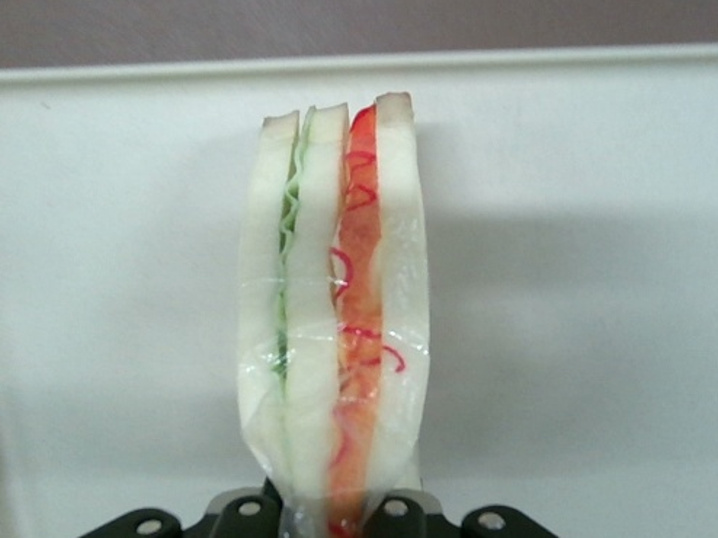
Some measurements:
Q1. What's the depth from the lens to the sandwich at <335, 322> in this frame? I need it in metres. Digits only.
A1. 0.138

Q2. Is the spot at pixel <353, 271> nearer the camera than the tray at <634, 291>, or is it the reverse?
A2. spot at pixel <353, 271>

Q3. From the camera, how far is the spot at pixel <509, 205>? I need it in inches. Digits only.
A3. 8.7

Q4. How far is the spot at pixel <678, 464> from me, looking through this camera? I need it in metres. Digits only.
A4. 0.247

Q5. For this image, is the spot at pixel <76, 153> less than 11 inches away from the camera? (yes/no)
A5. Yes.

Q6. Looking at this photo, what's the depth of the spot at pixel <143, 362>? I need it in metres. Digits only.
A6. 0.240

